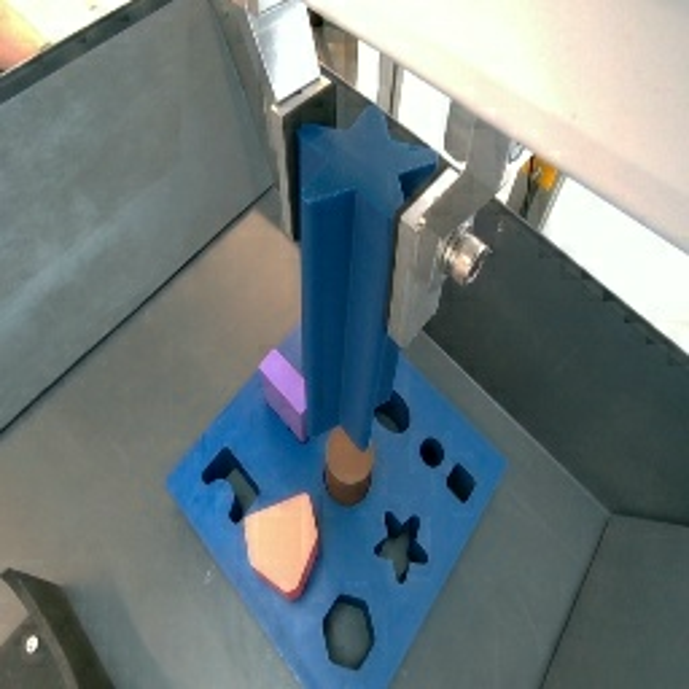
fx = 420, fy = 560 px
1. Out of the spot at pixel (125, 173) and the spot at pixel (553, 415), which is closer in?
the spot at pixel (553, 415)
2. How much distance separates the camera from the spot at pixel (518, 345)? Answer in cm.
43.0 cm
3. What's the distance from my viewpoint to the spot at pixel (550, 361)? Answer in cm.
41.2 cm
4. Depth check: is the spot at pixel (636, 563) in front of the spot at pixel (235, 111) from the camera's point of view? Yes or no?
yes
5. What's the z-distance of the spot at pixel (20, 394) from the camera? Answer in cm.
45.2 cm
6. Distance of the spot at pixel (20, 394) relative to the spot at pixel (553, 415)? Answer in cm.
56.9 cm
